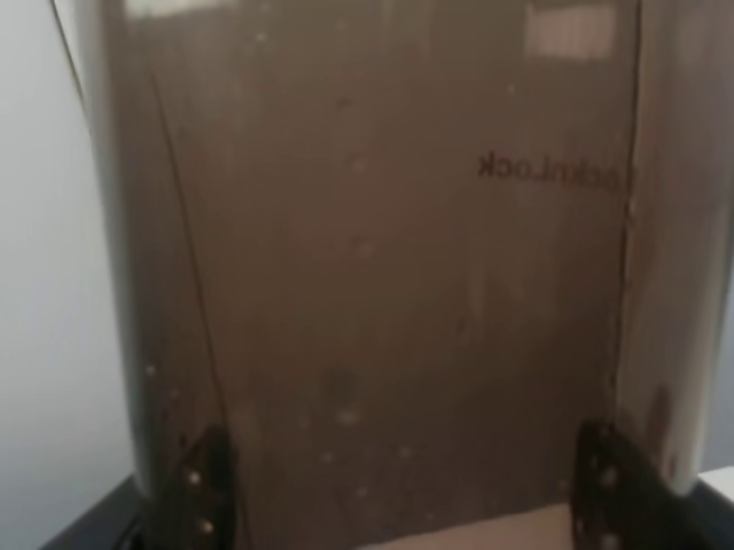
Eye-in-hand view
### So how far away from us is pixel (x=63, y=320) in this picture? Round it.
Approximately 50 centimetres

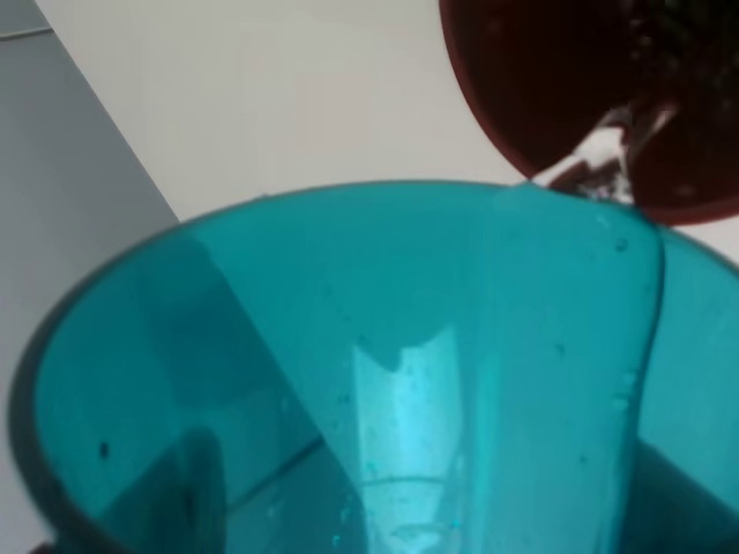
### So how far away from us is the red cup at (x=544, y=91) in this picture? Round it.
Approximately 15 centimetres

